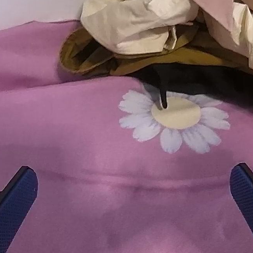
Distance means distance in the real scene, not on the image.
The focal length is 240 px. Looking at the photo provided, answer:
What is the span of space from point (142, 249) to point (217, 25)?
0.776 feet

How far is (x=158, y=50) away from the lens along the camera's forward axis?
26.9 cm

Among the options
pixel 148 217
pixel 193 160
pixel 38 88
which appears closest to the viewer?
pixel 148 217

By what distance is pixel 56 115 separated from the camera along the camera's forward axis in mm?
293

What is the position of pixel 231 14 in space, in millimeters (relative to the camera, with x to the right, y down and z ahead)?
(113, -118, 218)

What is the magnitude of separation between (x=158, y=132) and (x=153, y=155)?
33 millimetres

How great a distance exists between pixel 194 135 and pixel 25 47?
0.279 meters

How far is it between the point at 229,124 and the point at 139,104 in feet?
0.386

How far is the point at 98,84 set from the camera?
33.5 centimetres

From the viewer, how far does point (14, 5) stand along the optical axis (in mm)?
312

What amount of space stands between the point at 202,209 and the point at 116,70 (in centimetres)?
21.8

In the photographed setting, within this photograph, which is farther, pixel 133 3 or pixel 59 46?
pixel 59 46

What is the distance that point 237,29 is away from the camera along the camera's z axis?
0.231m

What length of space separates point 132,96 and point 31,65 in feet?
0.537

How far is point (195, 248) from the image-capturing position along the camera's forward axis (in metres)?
0.180

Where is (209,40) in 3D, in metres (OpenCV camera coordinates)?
(0.099, -0.102, 0.261)

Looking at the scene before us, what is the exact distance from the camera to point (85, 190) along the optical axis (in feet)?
0.730

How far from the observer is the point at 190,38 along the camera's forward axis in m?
0.263

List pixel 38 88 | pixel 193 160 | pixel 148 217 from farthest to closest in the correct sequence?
pixel 38 88
pixel 193 160
pixel 148 217

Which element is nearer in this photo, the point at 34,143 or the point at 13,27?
the point at 34,143

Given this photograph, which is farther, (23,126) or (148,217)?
(23,126)

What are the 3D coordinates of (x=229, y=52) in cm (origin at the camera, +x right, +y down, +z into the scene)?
(12.3, -8.5, 25.6)

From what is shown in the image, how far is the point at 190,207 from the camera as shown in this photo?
8.20 inches
